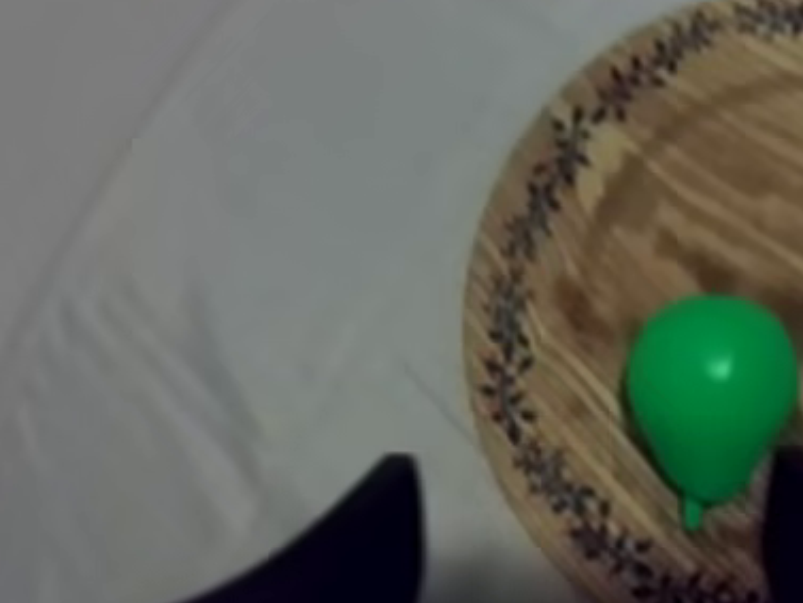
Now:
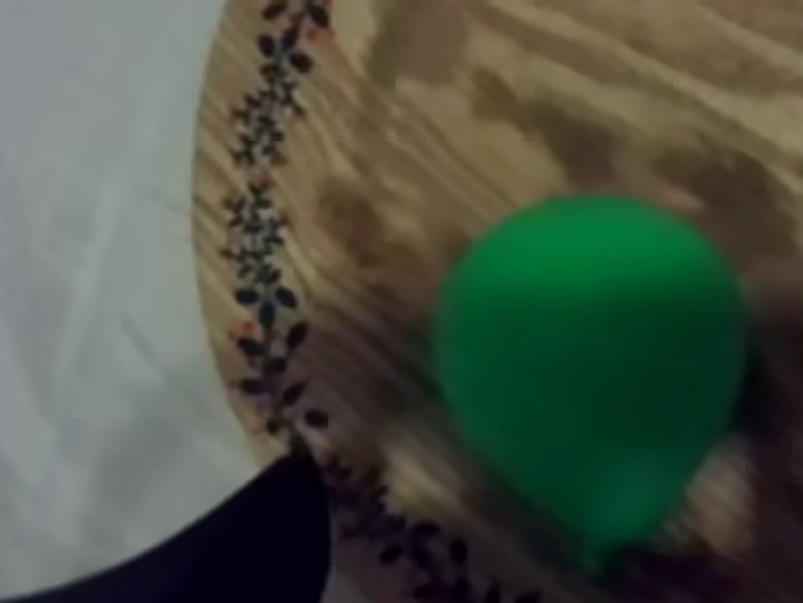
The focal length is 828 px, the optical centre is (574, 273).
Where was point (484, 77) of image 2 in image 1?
[663, 232]
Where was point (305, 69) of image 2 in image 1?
[556, 208]
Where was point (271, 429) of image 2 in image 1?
[496, 418]
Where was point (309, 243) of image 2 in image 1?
[543, 311]
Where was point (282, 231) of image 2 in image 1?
[527, 301]
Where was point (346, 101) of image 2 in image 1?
[579, 232]
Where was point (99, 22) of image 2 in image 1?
[408, 149]
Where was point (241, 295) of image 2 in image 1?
[493, 334]
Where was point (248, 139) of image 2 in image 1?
[512, 242]
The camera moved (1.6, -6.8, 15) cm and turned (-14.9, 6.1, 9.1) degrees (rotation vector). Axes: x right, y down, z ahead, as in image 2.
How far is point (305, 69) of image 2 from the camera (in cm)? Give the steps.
Match in image 1: (556, 208)
Lens distortion: too large to triangulate
Depth ≈ 23.1 cm
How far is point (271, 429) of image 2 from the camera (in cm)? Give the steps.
Match in image 1: (496, 418)
Lens distortion: too large to triangulate
Depth ≈ 24.0 cm
